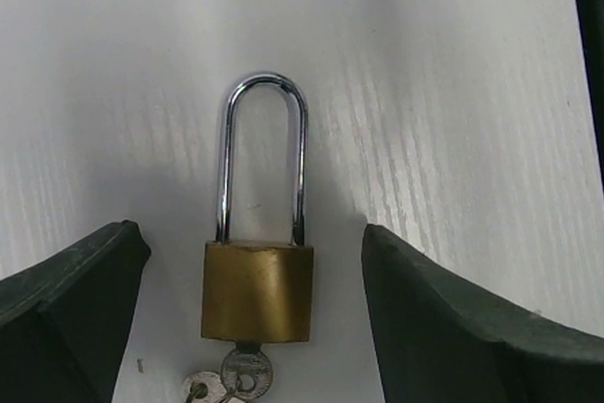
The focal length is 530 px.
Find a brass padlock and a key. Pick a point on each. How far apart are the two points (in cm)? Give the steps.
Brass padlock: pixel (257, 292), depth ≈ 14.3 cm
Key: pixel (206, 396), depth ≈ 15.3 cm
Difference across the image ≈ 3.6 cm
Depth difference = 15.3 - 14.3 = 1.0 cm
Total distance = √(difference across the image² + depth difference²) = √(3.6² + 1.0²) = 3.7 cm
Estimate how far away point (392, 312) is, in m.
0.111
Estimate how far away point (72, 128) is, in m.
0.148
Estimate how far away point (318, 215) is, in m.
0.152
